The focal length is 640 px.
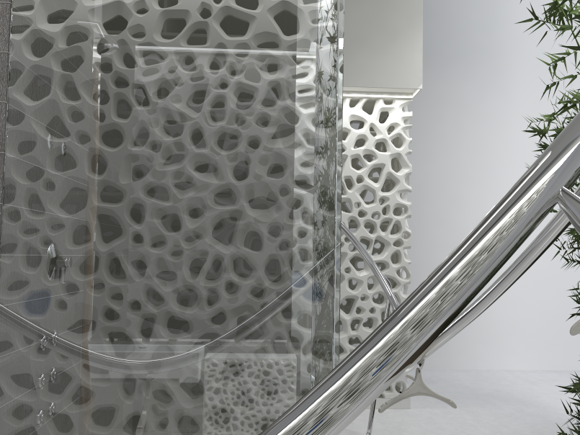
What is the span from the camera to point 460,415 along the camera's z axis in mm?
6086

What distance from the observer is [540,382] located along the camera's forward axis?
7.80 metres

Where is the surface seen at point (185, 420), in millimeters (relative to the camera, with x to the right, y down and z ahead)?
(-270, 525, 1657)

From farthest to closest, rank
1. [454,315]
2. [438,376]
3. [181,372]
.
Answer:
1. [438,376]
2. [181,372]
3. [454,315]

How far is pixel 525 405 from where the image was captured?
6.51 m

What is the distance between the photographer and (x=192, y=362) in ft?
5.47

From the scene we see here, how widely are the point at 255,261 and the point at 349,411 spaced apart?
3.22 feet

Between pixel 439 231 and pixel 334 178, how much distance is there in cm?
727

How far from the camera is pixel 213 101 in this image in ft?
5.61

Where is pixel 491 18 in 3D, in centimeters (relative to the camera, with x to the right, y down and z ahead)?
(282, -280, 892)

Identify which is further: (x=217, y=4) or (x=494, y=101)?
(x=494, y=101)

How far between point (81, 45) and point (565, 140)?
4.25ft

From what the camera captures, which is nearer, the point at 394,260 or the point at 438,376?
the point at 394,260

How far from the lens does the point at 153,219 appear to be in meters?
1.69

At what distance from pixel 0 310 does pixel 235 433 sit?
2.24 feet

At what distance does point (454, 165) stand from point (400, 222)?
274 centimetres

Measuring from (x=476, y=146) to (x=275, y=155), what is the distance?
300 inches

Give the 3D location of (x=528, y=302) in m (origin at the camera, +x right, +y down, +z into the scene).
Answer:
(3.27, 1.17, 8.70)

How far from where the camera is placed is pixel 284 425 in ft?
2.37

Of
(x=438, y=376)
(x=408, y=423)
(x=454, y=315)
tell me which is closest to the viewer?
(x=454, y=315)

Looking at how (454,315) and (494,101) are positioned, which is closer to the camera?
(454,315)

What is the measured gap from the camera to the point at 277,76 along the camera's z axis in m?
1.72

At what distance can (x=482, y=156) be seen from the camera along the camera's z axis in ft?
28.9
